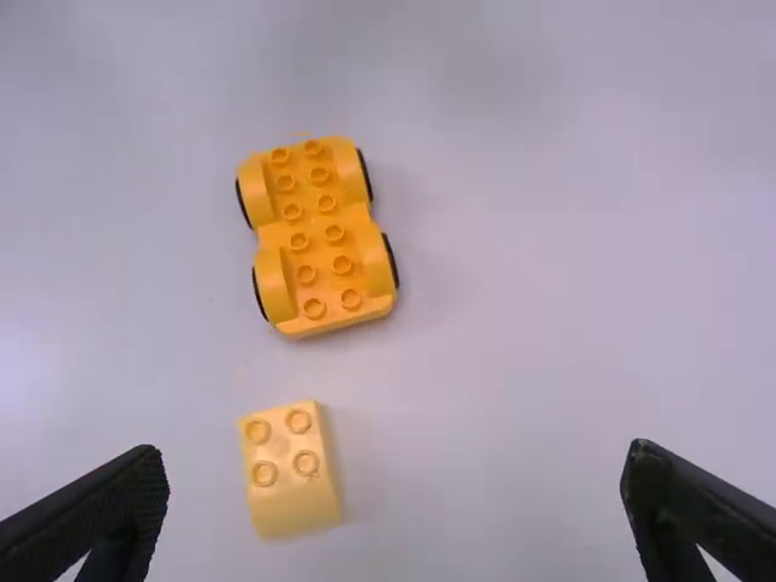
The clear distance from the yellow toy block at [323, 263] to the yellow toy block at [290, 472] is 1.1 in.
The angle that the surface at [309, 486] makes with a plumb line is 79°.
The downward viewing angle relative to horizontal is 68°.
